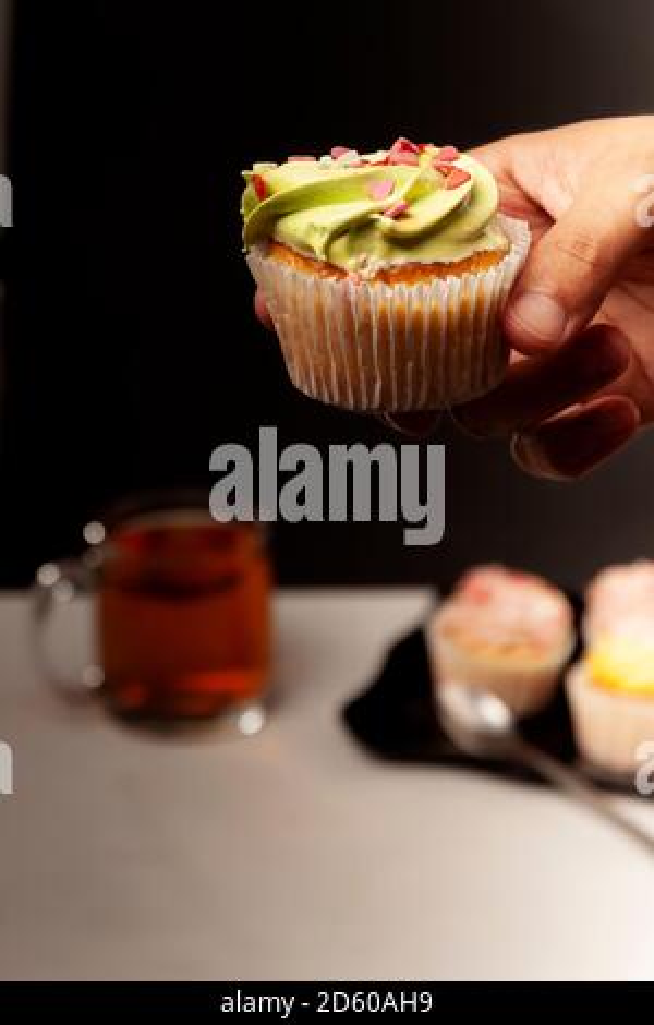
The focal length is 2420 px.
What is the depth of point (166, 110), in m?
1.091
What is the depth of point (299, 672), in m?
1.045
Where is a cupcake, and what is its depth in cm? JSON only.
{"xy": [384, 273], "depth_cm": 62.8}
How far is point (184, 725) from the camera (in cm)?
97.0
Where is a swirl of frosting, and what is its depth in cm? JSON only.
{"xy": [376, 206], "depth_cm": 61.5}
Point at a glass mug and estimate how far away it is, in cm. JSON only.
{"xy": [166, 616], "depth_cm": 93.3}
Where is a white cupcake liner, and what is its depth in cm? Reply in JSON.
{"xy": [393, 332], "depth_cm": 64.6}
